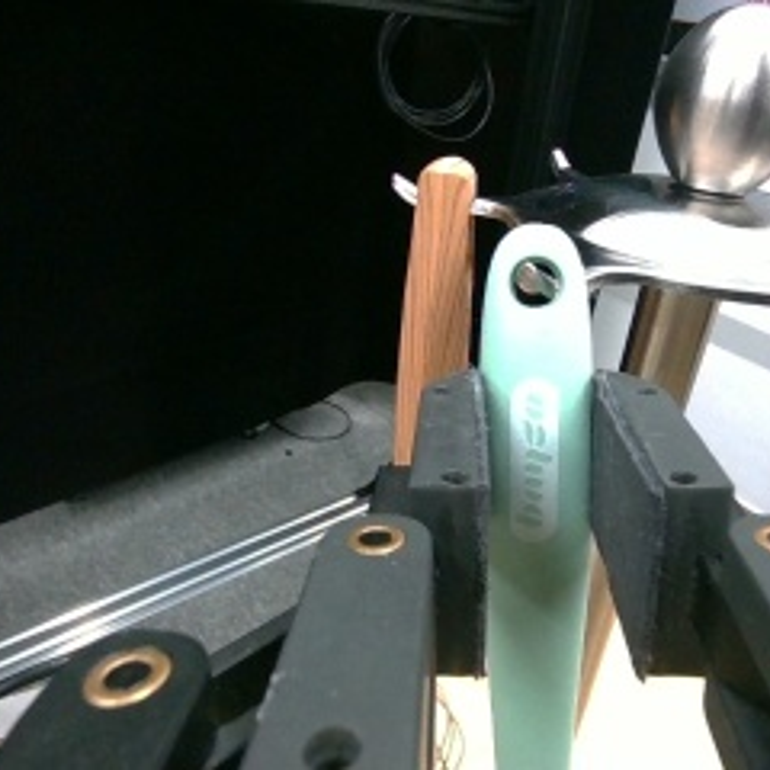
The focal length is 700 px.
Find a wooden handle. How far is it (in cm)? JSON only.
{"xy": [437, 296], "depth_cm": 17.5}
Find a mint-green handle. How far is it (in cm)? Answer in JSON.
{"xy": [537, 332], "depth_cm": 10.4}
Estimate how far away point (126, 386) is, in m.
1.314
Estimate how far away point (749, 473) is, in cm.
158.7
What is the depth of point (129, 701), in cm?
5.4
